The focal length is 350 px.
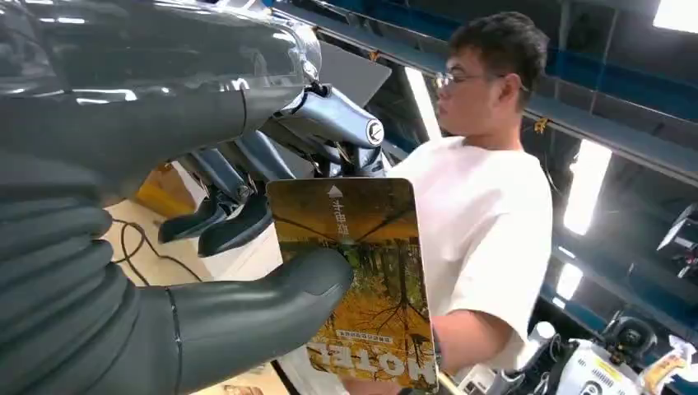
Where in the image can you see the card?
(360, 272)

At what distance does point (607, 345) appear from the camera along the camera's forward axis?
1725mm

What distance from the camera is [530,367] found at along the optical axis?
1.82 metres

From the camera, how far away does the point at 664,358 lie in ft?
5.08
